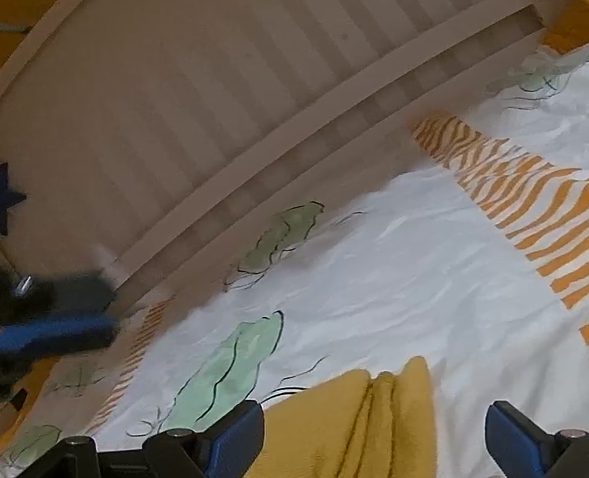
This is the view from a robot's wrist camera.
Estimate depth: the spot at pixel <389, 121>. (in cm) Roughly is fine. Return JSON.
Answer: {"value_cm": 115}
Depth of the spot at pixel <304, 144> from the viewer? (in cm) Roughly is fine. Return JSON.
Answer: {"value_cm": 123}
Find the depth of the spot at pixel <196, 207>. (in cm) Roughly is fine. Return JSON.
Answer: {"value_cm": 130}
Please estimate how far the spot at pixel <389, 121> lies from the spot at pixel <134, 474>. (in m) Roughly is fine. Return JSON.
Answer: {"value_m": 1.15}
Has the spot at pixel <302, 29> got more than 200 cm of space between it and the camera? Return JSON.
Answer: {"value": false}
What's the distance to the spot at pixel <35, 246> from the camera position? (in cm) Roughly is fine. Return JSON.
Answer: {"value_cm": 145}
